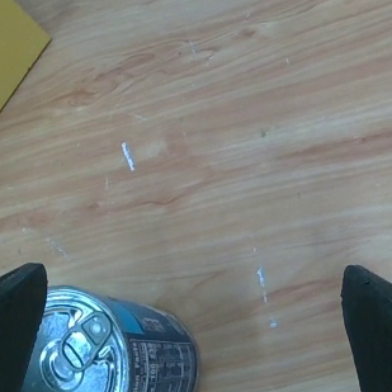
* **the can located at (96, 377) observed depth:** 232 mm
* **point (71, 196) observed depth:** 398 mm
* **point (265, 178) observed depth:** 352 mm
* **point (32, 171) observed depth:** 417 mm
